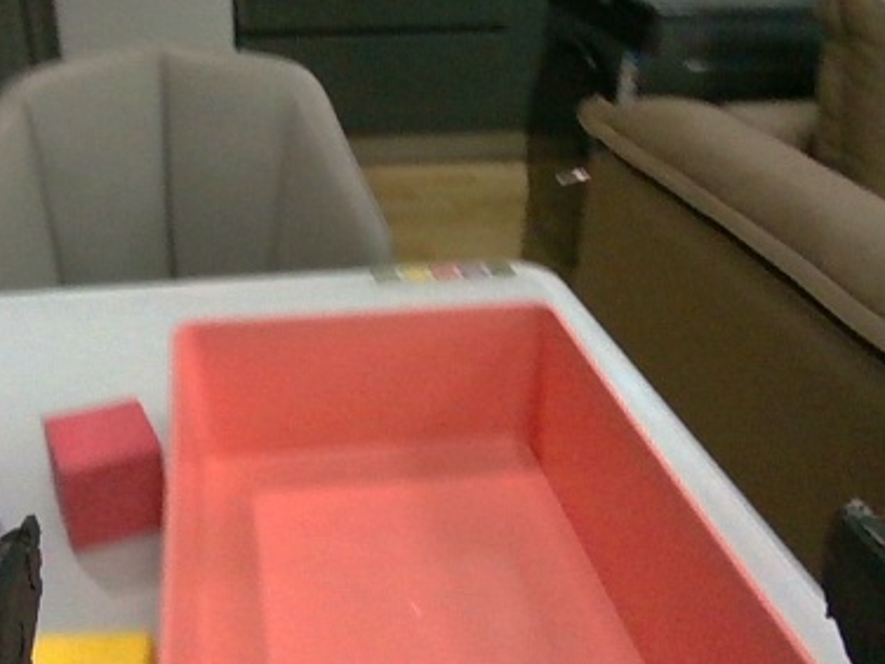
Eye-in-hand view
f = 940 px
From the hand's current position, the pink bin located at (467, 648) is to the right.
The remaining forward travel before the fingers are even with the pink bin located at (467, 648) is 267 mm.
